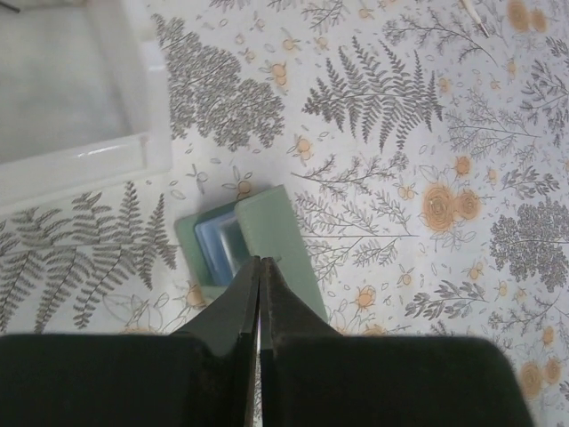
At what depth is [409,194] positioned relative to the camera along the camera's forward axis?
349mm

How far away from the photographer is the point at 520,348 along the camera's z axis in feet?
1.34

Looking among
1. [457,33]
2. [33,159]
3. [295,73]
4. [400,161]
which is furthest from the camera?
[457,33]

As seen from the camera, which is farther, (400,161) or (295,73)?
(400,161)

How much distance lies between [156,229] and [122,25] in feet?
0.39

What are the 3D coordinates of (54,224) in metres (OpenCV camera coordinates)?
(-0.134, 0.007, 0.215)

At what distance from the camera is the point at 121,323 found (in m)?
0.23

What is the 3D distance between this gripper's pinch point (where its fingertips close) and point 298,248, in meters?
0.11

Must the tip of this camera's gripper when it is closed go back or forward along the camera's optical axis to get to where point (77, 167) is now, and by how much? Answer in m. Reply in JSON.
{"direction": "forward", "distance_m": 0.039}

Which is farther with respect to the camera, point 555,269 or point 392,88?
point 555,269

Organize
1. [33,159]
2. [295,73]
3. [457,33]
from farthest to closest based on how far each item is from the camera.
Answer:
[457,33], [295,73], [33,159]

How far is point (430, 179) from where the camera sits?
0.36m

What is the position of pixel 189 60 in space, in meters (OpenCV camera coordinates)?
(-0.066, -0.105, 0.261)

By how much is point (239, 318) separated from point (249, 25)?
0.848ft

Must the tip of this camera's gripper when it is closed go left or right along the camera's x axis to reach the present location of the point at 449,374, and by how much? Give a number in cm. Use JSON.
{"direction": "right", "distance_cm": 2.3}

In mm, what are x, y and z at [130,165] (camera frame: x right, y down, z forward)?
(-84, -26, 203)

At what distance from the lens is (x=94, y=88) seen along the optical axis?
0.23m

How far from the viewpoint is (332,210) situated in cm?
30.8

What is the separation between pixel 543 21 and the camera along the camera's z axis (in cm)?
47.1

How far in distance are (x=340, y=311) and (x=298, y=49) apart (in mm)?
210

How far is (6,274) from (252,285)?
0.17 metres

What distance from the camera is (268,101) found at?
288mm

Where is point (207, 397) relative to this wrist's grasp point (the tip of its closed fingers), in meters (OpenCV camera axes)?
(0.001, -0.001, -0.109)

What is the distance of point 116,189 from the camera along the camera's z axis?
0.23m

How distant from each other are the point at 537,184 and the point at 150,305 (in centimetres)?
43.3

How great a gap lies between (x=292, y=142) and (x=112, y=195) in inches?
5.34

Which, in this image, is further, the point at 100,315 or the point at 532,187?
the point at 532,187
